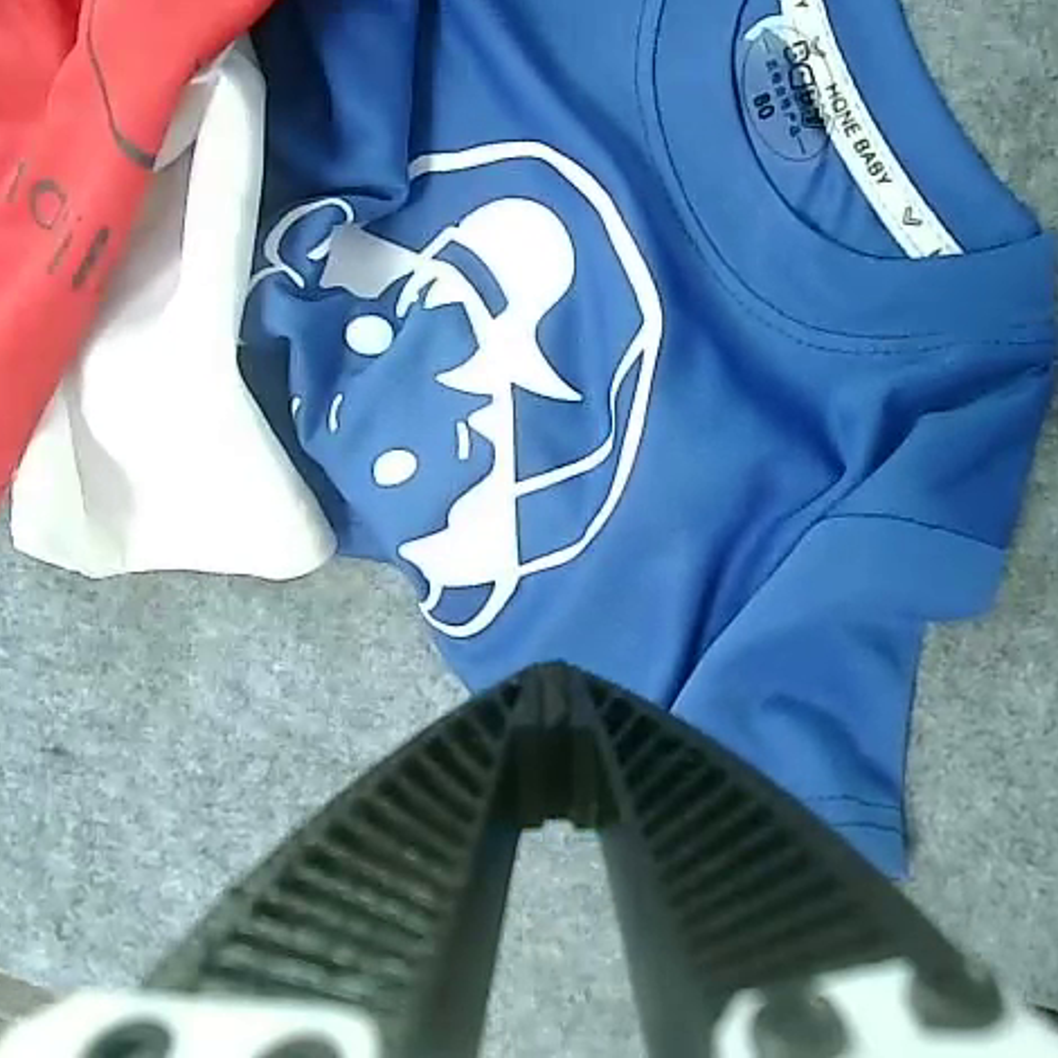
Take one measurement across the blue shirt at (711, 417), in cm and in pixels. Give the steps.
Actual size ≈ 18.7 cm
Opposite edges: (256, 396), (1037, 432)
Size in the image = √((1037 - 256)² + (432 - 396)²) = 782 px
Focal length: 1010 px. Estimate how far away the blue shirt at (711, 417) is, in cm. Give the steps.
Depth = focal length × actual size / size in the image = 1010 × 18.7 / 782 = 24.2 cm
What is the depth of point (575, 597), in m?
0.249
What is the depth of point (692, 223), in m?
0.255
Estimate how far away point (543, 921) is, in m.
0.281
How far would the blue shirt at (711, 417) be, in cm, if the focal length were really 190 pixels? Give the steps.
Depth = focal length × actual size / size in the image = 190 × 18.7 / 782 = 4.5 cm
